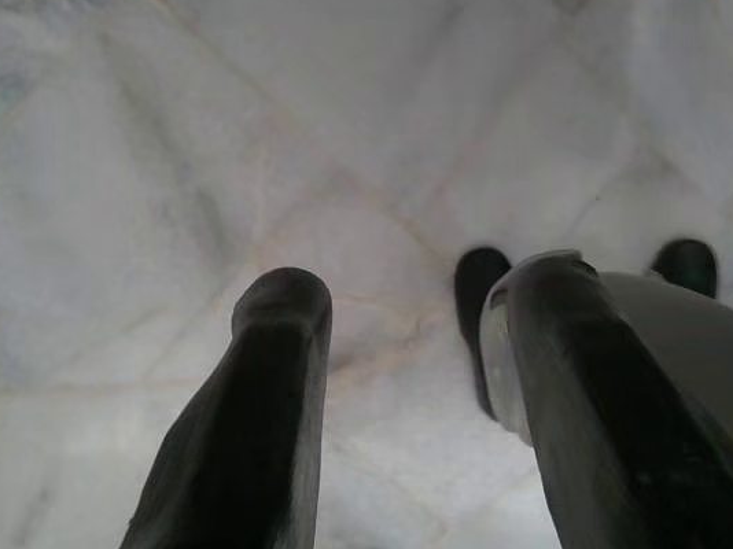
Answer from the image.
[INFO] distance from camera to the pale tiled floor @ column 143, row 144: 604 millimetres.
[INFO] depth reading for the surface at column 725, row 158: 583 millimetres.
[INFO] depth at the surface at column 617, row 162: 588 millimetres.
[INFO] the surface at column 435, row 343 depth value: 611 millimetres.
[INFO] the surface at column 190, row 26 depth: 588 millimetres.
